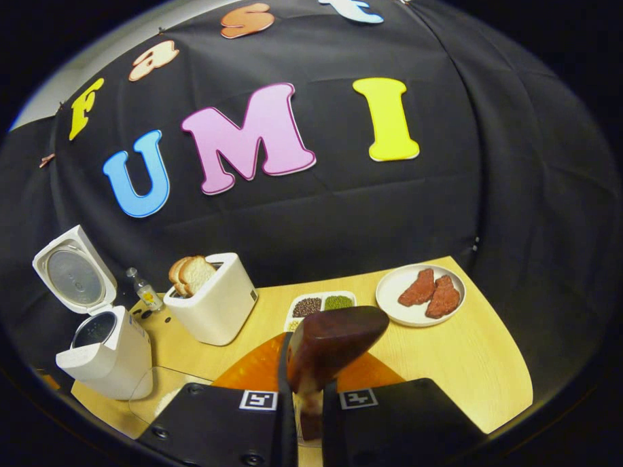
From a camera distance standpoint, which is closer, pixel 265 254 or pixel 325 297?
pixel 325 297

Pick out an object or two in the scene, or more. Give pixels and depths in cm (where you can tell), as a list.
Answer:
- spoon (334,340): 6.2 cm
- cooker (103,350)
- small bottle (144,290): 53.8 cm

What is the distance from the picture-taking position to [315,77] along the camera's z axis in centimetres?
47.3

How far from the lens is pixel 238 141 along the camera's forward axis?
546mm

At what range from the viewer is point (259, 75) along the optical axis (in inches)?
18.10

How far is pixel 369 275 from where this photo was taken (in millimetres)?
542

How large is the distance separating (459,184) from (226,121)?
2.504 ft

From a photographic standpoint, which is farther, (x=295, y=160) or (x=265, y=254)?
(x=265, y=254)

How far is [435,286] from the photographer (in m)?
0.403

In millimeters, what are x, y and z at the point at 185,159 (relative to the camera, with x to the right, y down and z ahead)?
(-389, -266, 561)

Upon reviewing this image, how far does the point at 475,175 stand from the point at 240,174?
0.781 metres

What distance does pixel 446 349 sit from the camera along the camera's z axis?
0.268 meters

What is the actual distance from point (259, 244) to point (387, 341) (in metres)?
0.490

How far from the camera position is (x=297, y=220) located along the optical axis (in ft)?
2.095

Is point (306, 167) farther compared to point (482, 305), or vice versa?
point (306, 167)

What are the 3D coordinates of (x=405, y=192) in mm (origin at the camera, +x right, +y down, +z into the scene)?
(283, -141, 605)

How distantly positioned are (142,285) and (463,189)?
1.138m

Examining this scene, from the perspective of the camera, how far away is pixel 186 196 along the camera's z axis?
0.611 m
